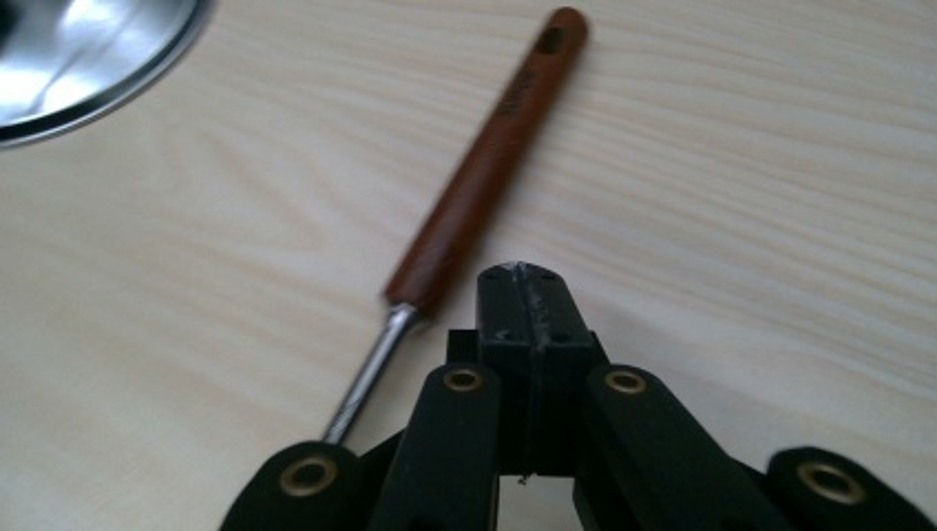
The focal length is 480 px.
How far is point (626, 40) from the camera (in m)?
0.183
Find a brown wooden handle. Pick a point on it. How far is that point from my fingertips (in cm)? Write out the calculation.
Where the fingertips would meet: at (505, 293), depth ≈ 11.2 cm
Brown wooden handle: at (454, 226), depth ≈ 14.5 cm
Forward = object depth - fingertip depth = 14.5 - 11.2 = 3.3 cm
Right of the fingertips ≈ -1.3 cm
Down from the fingertips ≈ -1.8 cm
Total distance = sqrt(forward^2 + right^2 + down^2) = sqrt(3.3^2 + (-1.3)^2 + (-1.8)^2) = 4.0 cm
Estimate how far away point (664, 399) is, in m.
0.065
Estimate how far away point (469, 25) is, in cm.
19.1
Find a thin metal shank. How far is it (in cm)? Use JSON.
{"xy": [401, 319], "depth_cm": 13.7}
